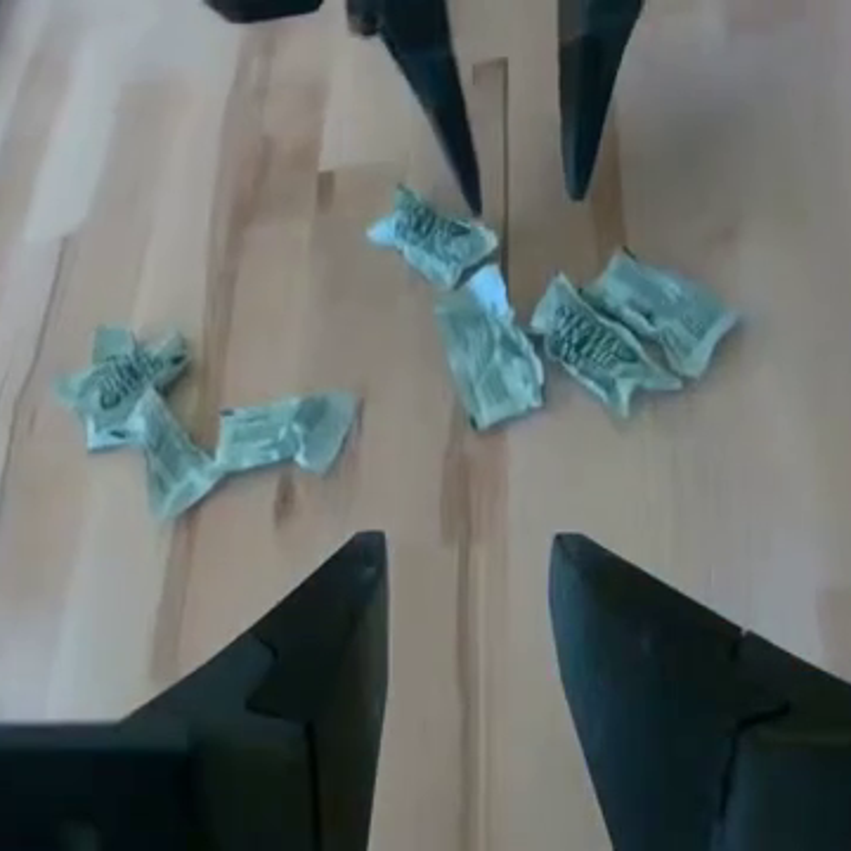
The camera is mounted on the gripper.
How far is it from the fingertips to the green-white paper packet @ [445, 244]? Measure in inches. Format: JSON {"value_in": 8.2}
